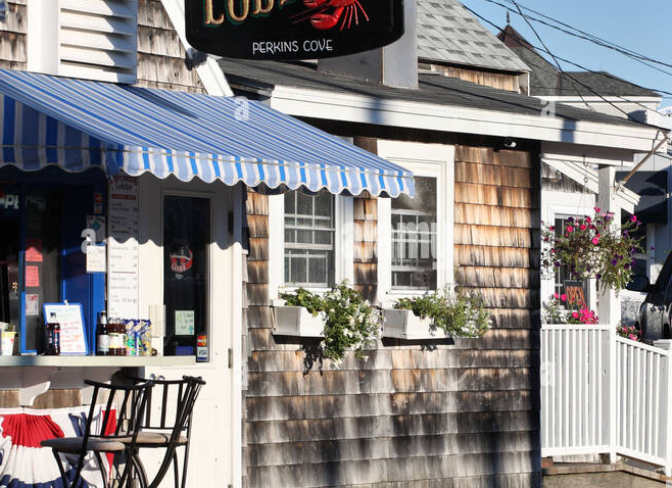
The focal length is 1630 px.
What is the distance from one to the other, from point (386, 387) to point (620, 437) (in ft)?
8.71

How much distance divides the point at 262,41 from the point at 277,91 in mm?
712

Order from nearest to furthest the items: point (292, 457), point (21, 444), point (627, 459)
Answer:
point (21, 444) → point (292, 457) → point (627, 459)

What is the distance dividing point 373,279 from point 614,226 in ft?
12.9

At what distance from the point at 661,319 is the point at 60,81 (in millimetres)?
13153

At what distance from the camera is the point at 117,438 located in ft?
30.7

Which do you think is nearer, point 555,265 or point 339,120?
point 339,120

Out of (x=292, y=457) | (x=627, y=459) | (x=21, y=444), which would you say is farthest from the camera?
(x=627, y=459)

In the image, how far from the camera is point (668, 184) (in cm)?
4040

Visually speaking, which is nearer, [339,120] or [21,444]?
[21,444]

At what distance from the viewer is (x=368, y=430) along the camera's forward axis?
1228cm

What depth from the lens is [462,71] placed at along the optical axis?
2010cm

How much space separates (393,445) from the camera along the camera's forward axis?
40.9ft

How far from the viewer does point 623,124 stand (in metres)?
14.0

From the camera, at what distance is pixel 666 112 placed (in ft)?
76.4

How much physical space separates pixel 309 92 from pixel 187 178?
8.20ft

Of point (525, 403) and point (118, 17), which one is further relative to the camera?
point (525, 403)

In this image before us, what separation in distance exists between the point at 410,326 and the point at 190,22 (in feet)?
9.52

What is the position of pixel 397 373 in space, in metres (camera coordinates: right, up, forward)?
(0.48, -1.00, 12.51)

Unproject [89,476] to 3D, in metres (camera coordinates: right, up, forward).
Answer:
(-1.58, -1.49, 10.44)

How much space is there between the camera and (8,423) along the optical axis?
9889 mm

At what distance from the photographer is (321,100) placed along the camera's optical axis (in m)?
11.7

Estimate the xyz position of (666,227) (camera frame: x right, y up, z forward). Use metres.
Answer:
(8.28, 0.43, 40.50)
